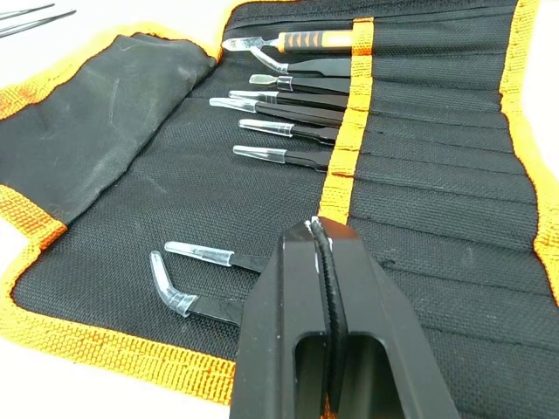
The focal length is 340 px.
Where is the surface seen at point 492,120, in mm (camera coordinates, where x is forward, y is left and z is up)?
(149, -92, 38)

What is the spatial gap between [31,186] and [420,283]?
135 mm

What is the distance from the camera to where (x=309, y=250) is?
7.6cm

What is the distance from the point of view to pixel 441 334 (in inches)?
3.50

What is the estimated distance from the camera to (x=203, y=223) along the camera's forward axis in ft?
0.40

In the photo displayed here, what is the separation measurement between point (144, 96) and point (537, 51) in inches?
7.42

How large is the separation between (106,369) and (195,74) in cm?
14.9

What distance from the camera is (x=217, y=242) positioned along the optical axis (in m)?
0.12

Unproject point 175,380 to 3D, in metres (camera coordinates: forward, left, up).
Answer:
(0.089, 0.027, -0.045)

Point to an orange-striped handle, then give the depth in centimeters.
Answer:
(315, 40), 18.0 centimeters

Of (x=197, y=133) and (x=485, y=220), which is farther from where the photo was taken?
(x=197, y=133)

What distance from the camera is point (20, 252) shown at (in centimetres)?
11.1

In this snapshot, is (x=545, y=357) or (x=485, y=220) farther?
(x=485, y=220)

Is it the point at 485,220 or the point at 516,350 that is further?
the point at 485,220

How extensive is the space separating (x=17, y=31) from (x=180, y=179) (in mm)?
274

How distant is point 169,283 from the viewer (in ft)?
0.34

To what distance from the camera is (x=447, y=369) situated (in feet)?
0.27

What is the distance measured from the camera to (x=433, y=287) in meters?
0.10
